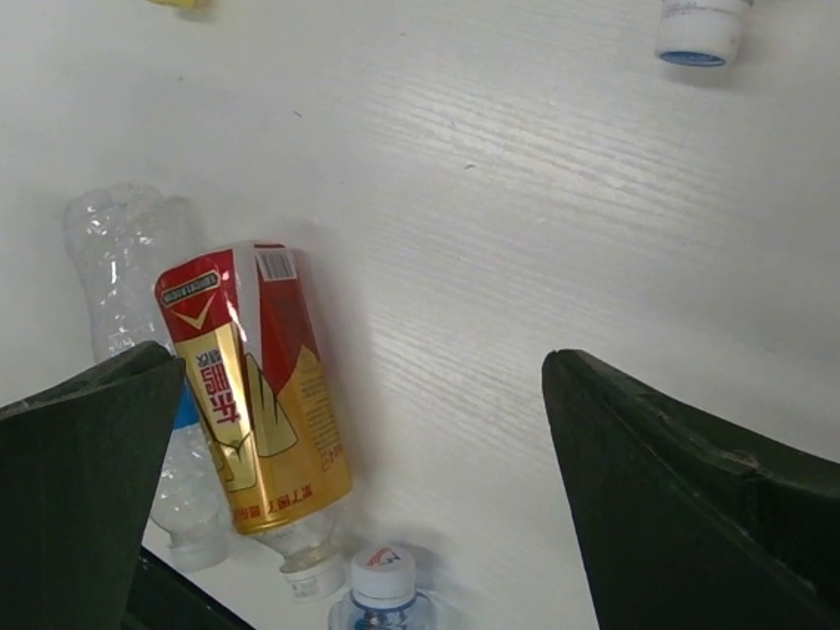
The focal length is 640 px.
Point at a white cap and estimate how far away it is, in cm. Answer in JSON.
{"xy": [703, 14], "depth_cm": 23.6}
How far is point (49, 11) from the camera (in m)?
0.451
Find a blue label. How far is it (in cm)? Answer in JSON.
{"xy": [681, 58], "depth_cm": 25.0}
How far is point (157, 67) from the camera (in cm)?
40.8
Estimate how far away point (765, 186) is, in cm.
26.7
